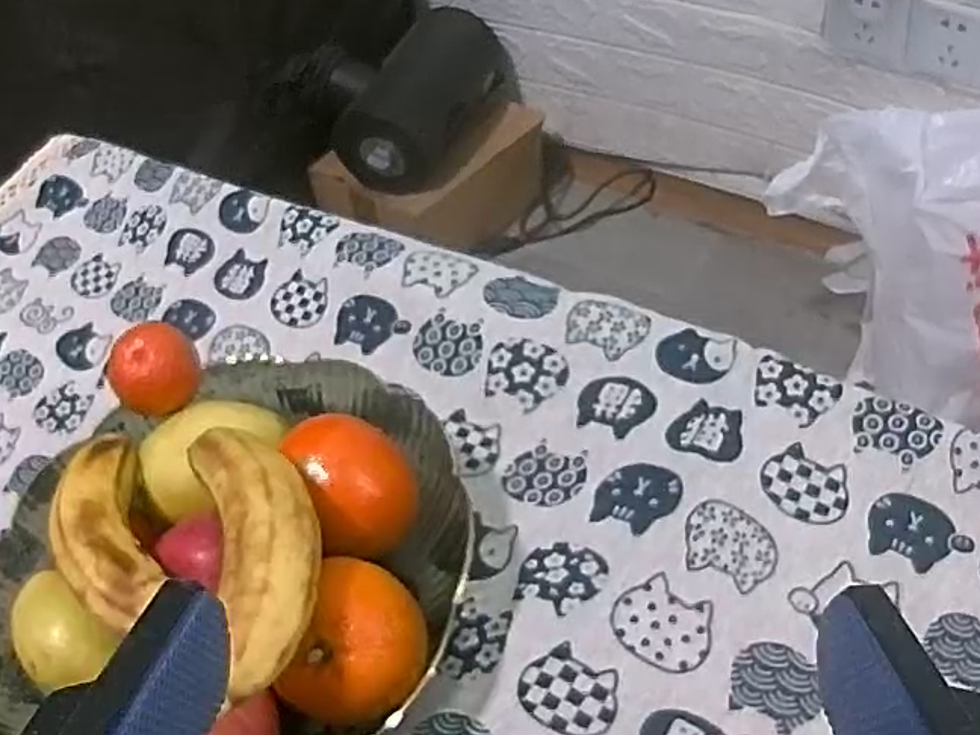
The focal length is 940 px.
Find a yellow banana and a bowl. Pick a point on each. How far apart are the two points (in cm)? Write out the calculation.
Yellow banana: at (265, 510), depth ≈ 32.0 cm
Bowl: at (433, 557), depth ≈ 37.5 cm
Gap across the image ≈ 6.1 cm
Depth gap = 37.5 - 32.0 = 5.5 cm
Total distance = √(gap across the image² + depth gap²) = √(6.1² + 5.5²) = 8.2 cm
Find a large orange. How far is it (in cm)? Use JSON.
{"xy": [357, 666], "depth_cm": 31.9}
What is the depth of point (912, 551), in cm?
37.2
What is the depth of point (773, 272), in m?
1.005
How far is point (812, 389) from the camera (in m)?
0.419
